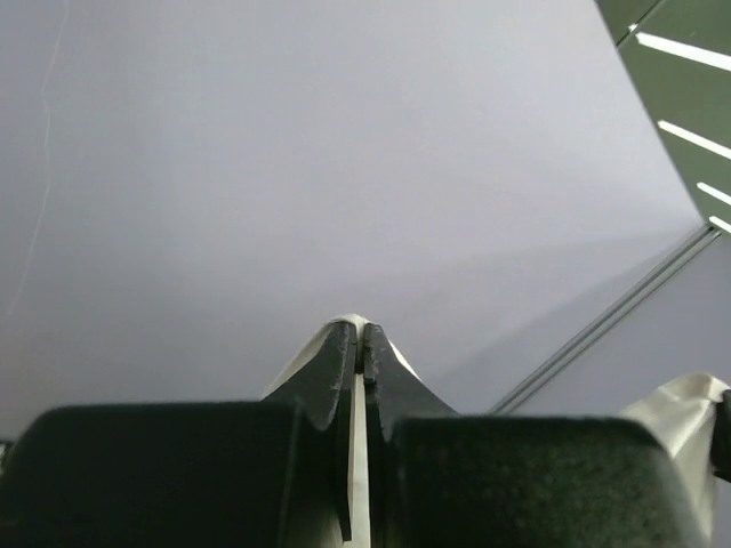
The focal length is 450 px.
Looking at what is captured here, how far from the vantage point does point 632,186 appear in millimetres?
780

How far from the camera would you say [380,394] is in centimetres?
8.6

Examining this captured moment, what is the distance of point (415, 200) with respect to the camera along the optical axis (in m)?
0.609

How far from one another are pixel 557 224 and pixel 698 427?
394 millimetres

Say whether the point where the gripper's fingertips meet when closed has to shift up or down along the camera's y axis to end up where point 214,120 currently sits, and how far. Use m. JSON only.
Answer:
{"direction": "up", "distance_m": 0.178}

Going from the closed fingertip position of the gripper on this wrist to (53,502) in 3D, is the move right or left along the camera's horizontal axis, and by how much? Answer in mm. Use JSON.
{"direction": "left", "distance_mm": 20}

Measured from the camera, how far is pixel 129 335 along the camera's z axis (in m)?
0.570

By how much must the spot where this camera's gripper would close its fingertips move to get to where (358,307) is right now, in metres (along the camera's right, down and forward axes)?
(-0.012, 0.026, 0.542)

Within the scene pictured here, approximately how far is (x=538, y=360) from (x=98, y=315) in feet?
2.858

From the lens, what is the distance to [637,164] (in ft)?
2.466

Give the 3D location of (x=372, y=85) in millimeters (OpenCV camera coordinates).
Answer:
(6, -214, 491)

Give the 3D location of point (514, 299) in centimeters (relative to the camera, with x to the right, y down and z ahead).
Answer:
(27.8, 4.0, 83.8)

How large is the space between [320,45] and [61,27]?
22.2 centimetres

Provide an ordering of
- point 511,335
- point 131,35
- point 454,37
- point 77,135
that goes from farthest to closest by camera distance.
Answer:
1. point 511,335
2. point 454,37
3. point 77,135
4. point 131,35

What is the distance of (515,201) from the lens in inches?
26.90

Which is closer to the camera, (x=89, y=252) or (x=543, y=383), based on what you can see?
(x=89, y=252)

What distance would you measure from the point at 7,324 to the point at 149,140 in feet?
0.918

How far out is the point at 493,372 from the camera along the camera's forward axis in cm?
96.6

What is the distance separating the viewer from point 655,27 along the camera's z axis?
0.619 meters

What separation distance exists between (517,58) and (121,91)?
1.456ft

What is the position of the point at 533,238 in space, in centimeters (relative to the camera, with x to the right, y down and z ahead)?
(28.3, -6.8, 75.4)

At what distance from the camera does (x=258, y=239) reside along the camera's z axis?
21.65 inches

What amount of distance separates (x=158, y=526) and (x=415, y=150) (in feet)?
1.858

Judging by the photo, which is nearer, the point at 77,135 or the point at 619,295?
the point at 77,135

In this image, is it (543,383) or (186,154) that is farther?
(543,383)

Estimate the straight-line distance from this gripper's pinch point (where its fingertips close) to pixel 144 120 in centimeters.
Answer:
38.3

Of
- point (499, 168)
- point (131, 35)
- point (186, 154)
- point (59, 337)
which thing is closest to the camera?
point (131, 35)
